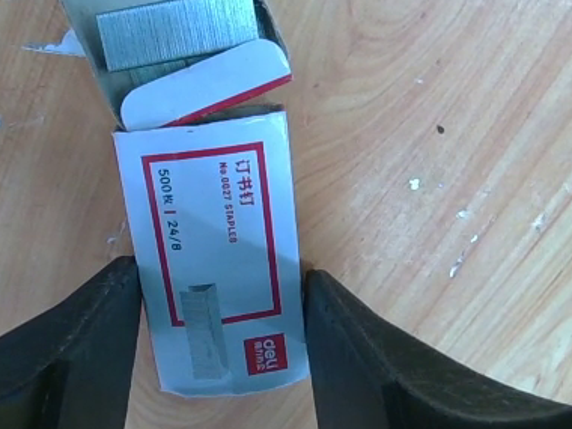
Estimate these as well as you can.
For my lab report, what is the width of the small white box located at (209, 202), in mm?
37mm.
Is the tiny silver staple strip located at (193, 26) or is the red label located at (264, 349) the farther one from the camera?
The red label.
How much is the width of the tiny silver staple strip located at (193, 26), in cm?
1.2cm.
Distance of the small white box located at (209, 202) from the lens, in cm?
13.0cm.
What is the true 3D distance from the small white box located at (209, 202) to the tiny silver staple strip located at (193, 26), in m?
0.038m.
